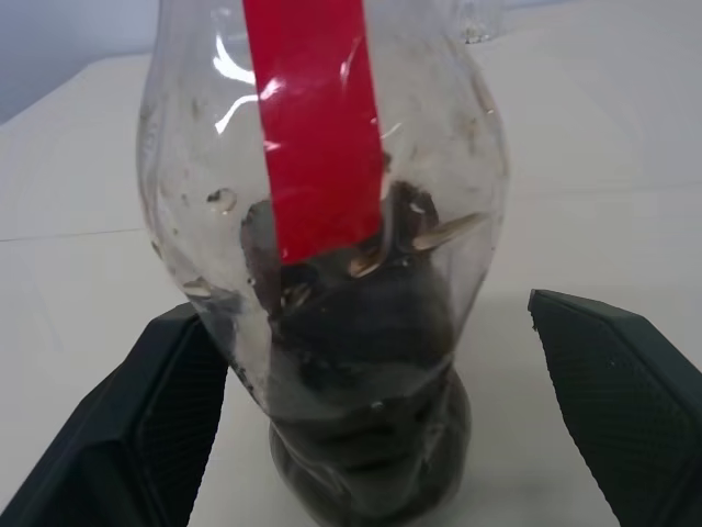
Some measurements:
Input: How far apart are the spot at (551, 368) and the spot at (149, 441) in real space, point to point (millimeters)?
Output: 78 mm.
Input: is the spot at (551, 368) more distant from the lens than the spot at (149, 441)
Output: Yep.
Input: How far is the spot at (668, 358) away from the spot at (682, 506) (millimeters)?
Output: 20 mm.
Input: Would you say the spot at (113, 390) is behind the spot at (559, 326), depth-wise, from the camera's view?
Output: Nope.
